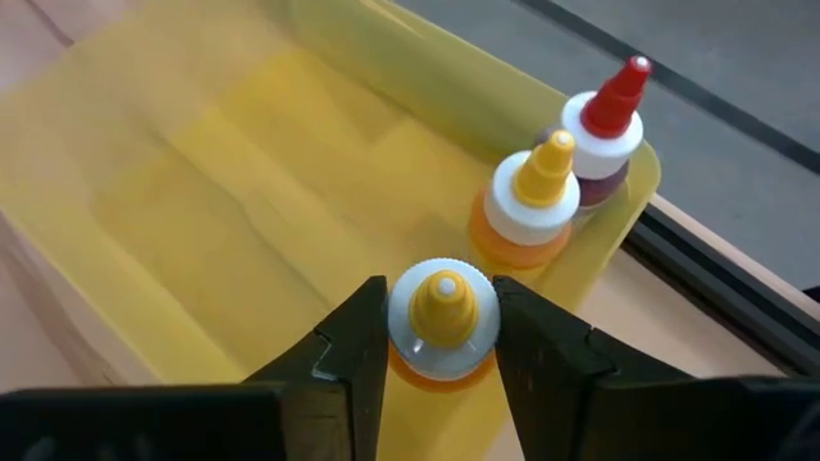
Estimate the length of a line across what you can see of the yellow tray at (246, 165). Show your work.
Real size ≈ 25.1 cm
Opposite edges: (55, 267), (464, 43)
Size in the image = sqrt((464 - 55)^2 + (267 - 43)^2) = 466 px
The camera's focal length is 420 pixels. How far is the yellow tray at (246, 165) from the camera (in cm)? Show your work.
Distance from the camera = focal length * real size / size in the image = 420 * 25.1 / 466 = 22.6 cm
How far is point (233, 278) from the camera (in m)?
0.221
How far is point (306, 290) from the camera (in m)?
0.217
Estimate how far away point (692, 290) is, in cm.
20.6
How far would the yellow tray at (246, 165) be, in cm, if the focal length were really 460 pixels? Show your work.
Distance from the camera = focal length * real size / size in the image = 460 * 25.1 / 466 = 24.8 cm
